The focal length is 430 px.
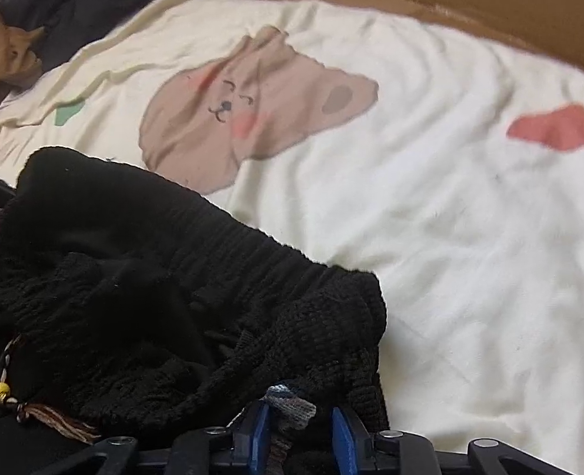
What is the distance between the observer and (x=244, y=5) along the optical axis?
50.6 centimetres

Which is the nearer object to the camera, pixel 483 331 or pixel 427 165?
pixel 483 331

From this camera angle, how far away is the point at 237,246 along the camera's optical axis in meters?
0.198

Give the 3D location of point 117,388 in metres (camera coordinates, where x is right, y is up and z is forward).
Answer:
(-0.063, -0.052, 0.141)

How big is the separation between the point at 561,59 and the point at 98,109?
0.458 meters

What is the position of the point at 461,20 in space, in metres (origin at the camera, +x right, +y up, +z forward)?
(0.185, 0.252, 0.426)

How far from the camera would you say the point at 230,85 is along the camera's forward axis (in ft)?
1.187

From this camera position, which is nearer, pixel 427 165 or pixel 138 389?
pixel 138 389

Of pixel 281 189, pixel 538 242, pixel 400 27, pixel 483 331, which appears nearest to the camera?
pixel 483 331

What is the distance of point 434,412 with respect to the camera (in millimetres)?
158

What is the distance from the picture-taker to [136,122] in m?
0.367

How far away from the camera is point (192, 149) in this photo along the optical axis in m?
0.315

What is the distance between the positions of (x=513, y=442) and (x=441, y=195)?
137mm

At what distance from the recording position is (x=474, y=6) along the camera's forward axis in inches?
16.11

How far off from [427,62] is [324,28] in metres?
0.126

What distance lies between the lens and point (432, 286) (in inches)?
7.81

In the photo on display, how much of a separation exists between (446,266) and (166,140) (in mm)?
234

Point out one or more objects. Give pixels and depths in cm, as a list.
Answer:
- black knit (171, 310): 16.1 cm
